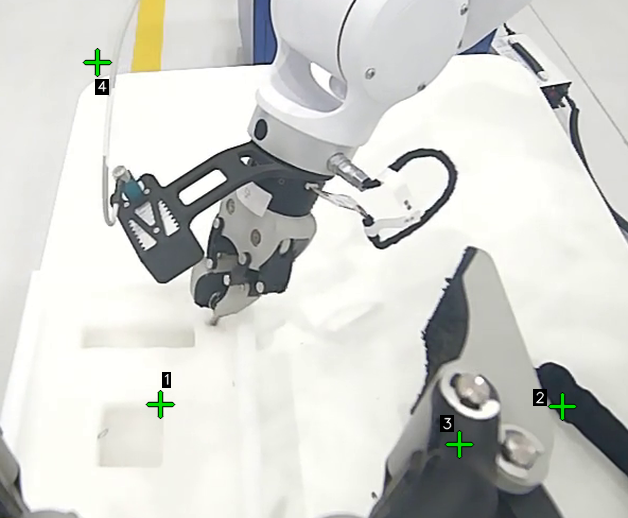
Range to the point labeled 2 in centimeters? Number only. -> 46.1
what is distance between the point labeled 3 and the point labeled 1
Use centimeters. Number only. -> 36.3
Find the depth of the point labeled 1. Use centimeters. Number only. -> 40.4
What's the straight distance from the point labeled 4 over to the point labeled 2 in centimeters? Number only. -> 161.1
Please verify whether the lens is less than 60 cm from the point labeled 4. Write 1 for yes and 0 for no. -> 0
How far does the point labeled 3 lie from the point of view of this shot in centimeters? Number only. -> 8.3
